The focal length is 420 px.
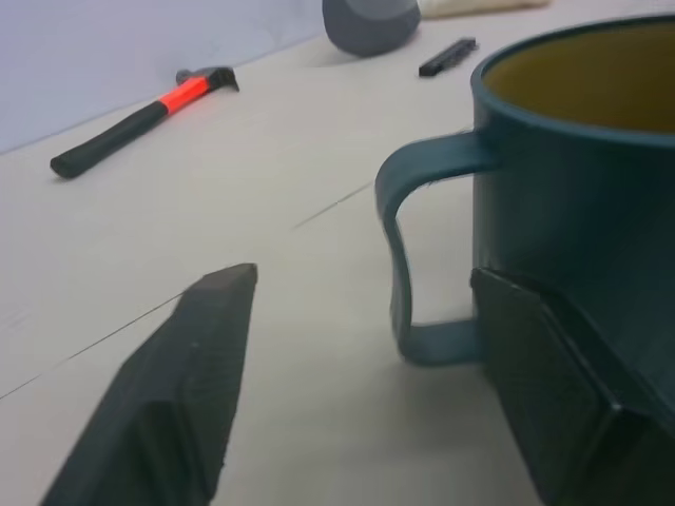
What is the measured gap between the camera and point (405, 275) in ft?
0.35

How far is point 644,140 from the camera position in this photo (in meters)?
0.07

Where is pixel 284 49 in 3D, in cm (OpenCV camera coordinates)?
(-7.9, -30.4, 61.0)

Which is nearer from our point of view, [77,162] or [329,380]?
[329,380]

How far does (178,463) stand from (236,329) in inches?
0.99

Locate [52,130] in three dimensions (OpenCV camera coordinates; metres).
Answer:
(-0.334, -0.146, 0.480)

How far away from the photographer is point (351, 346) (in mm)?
151

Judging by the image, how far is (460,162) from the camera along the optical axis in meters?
0.10

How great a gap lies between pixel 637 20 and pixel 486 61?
3.8 cm

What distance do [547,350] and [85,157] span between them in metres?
0.39

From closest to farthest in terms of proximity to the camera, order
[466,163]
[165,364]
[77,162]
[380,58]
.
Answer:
[165,364]
[466,163]
[77,162]
[380,58]

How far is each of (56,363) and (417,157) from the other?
7.09 inches

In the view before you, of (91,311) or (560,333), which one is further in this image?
(91,311)

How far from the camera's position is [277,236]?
8.84 inches

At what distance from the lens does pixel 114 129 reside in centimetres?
37.9

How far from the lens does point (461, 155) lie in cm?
9.7

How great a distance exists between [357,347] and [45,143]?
1.556ft

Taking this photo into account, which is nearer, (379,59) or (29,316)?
(29,316)

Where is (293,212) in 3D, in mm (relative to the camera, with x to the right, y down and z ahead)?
(-25, -24, 241)

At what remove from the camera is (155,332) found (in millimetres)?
66

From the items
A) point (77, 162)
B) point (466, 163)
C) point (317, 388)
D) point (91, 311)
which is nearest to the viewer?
point (466, 163)

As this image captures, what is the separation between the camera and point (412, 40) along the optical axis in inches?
19.90

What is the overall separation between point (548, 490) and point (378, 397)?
6.9 cm
